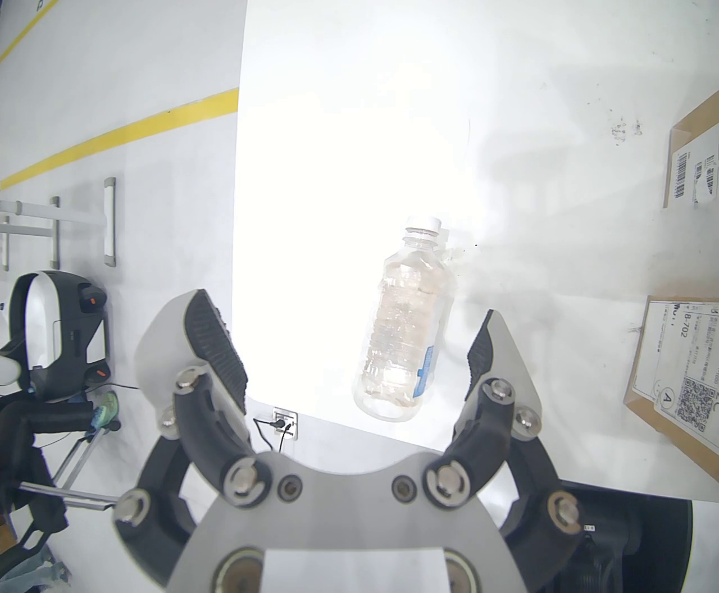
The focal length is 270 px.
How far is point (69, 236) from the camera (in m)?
1.570
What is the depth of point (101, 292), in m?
1.415
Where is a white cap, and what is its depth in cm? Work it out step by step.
Pixel: (425, 223)
Opposite edges: (407, 220), (440, 227)
Span in pixels = √((440 - 407)² + (227 - 220)²) = 34 px
Actual span ≈ 2.9 cm
Distance = focal length · actual span / span in pixels = 270 · 2.9 / 34 = 23.0 cm
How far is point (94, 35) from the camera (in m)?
1.433
